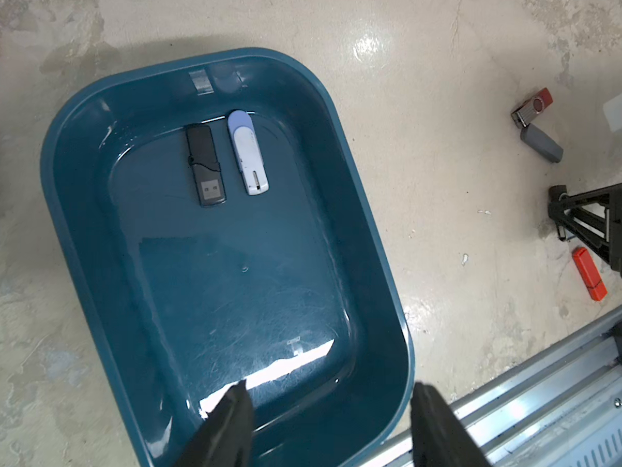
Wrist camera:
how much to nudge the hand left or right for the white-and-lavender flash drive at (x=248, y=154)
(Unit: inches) 2.5 left
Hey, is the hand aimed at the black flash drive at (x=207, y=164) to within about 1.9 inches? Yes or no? no
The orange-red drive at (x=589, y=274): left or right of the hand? right
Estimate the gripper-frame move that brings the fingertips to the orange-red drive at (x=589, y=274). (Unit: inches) 10.8 right, 5.6 down and 9.5 forward
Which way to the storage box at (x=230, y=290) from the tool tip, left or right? left
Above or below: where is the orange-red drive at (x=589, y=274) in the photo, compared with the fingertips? above
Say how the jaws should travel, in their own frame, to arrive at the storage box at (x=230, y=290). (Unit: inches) 3.0 left, 3.0 down and 5.4 forward
